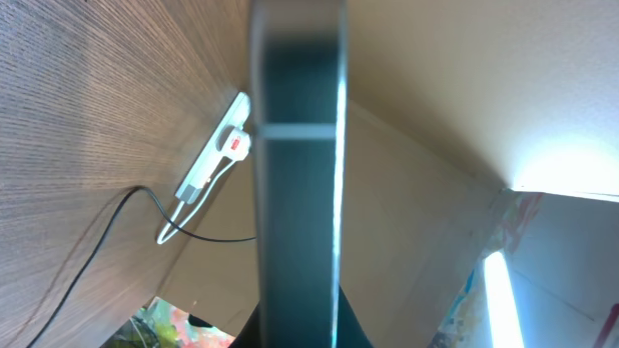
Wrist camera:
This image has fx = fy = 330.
What is the distance between the camera and the spot at (297, 186)? (in cm)
Answer: 5.1 cm
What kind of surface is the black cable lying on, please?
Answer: A brown wood-grain surface.
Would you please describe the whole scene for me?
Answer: A long, dark, blurry object runs down the middle of the view, very close to the camera. Behind it, a white power strip with a plug in it lies on a brown wood-grain surface, with a black cable running nearby. On the right are pale surfaces and bright lights, and there are some colourful patterned areas near the lower edge and on the right.
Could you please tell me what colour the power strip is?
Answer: The power strip is white.
